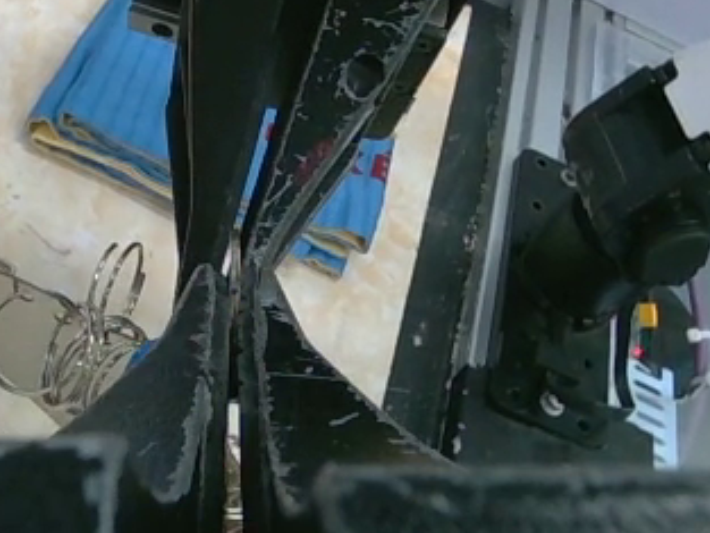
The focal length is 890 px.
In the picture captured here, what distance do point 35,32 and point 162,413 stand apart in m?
0.469

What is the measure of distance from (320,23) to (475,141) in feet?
1.544

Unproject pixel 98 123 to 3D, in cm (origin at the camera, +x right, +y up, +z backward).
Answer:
(-13.4, 7.4, -44.6)

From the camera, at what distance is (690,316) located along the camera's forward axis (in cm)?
58.9

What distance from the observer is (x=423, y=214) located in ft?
1.801

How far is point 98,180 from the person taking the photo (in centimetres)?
46.3

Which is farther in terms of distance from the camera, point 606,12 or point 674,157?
point 606,12

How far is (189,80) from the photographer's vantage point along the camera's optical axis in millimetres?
173

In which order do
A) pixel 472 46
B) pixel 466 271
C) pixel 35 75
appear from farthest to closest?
pixel 472 46
pixel 466 271
pixel 35 75

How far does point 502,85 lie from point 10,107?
0.367m

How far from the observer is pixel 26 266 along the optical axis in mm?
419

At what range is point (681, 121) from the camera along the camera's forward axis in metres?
0.422

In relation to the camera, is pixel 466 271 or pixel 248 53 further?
pixel 466 271

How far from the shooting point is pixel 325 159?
18.3 cm

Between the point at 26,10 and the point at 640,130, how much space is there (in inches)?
13.75

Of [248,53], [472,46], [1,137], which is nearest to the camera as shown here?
[248,53]

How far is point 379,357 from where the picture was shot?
481 millimetres

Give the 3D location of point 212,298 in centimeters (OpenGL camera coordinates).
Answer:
(-2.0, -0.4, -12.5)

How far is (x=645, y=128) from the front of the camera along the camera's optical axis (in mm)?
435

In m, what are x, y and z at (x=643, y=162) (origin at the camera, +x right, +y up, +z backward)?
(0.133, 0.050, -0.432)

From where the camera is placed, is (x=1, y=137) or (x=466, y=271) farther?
(x=466, y=271)

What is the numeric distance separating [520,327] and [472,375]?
42mm

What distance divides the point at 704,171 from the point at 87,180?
30.1 centimetres
